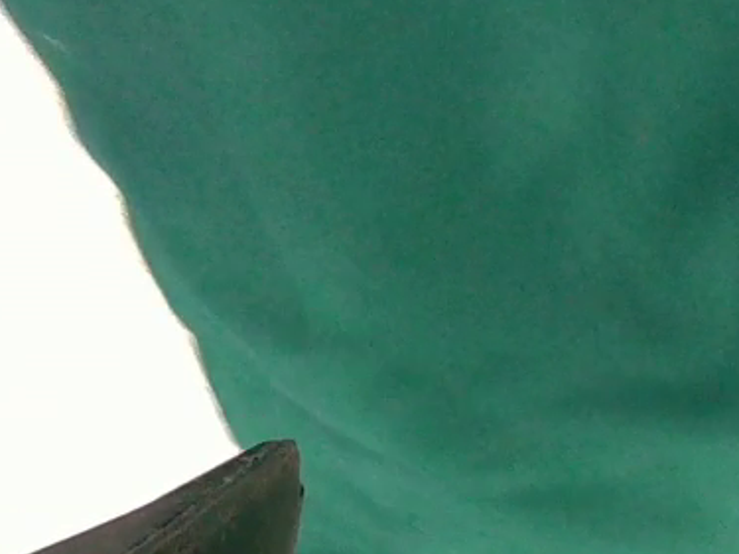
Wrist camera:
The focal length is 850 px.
Prompt: Estimate the true distance between the surface at x=4, y=237 and the surface at x=339, y=24.
Response: 0.099 m.

Prompt: Estimate the true distance between the surface at x=395, y=125 and the surface at x=491, y=180.
Response: 0.018 m.

Prompt: Estimate the true distance between the surface at x=253, y=148 and the surface at x=365, y=52.
Response: 0.031 m.

Prompt: Less than 0.3 m from the camera: is that where the surface at x=615, y=95 is? Answer yes or no.
Response: Yes.

Prompt: The surface at x=4, y=237 or the surface at x=491, y=180: which one is farther away from the camera?
Response: The surface at x=4, y=237.

